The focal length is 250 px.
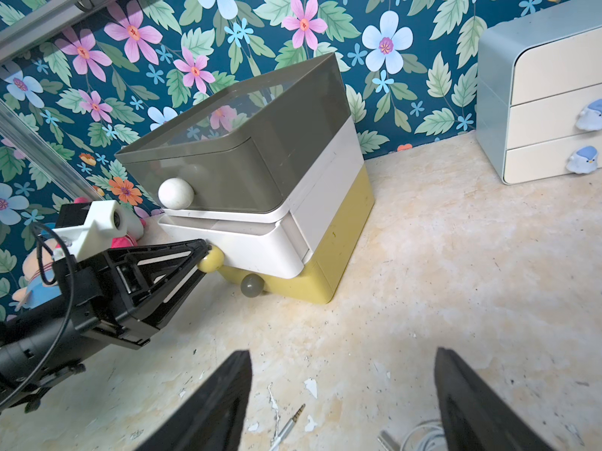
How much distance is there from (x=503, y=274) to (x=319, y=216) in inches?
8.16

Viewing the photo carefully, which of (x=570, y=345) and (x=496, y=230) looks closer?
(x=570, y=345)

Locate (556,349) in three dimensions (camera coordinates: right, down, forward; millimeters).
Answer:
(215, 98, 186)

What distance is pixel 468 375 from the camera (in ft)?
0.237

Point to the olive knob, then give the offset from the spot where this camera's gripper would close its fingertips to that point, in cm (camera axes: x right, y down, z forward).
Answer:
(253,286), offset (-7.1, 2.2, 23.4)

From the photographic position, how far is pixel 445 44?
409mm

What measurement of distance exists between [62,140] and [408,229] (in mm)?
838

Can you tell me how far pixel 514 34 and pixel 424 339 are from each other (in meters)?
0.351

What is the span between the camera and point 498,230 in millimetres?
283

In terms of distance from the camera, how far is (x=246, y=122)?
0.655ft

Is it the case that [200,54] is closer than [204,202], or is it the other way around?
[204,202]

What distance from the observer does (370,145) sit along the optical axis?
1.785ft

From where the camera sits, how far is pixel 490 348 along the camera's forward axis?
0.209 meters

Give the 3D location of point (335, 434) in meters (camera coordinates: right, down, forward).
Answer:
(0.031, 0.169, 0.221)

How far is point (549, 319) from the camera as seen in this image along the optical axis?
7.93 inches

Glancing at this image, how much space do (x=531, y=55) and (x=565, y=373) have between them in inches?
11.27

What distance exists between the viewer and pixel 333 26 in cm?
43.2
